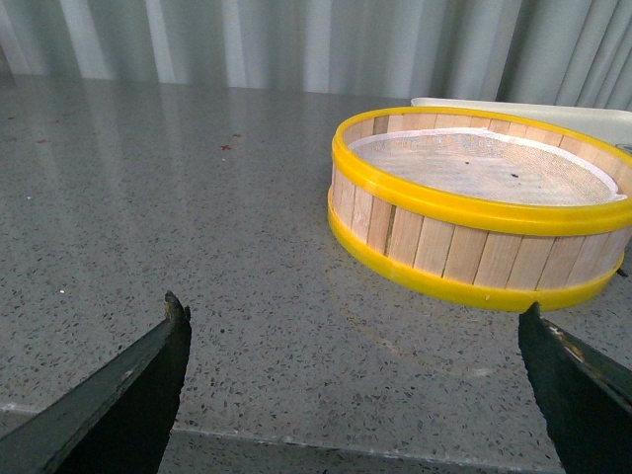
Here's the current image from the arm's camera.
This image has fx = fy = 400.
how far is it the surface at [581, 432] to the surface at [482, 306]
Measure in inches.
~6.4 inches.
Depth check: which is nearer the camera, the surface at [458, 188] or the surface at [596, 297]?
The surface at [596, 297].
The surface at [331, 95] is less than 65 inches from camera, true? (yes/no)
Yes.
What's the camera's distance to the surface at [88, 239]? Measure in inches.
~10.9 inches.
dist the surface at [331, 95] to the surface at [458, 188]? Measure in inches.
~19.1 inches.
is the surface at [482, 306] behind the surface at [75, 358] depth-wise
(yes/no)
Yes.
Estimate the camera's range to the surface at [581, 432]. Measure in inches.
~3.1 inches.
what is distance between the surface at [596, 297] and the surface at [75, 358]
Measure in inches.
~11.9 inches.
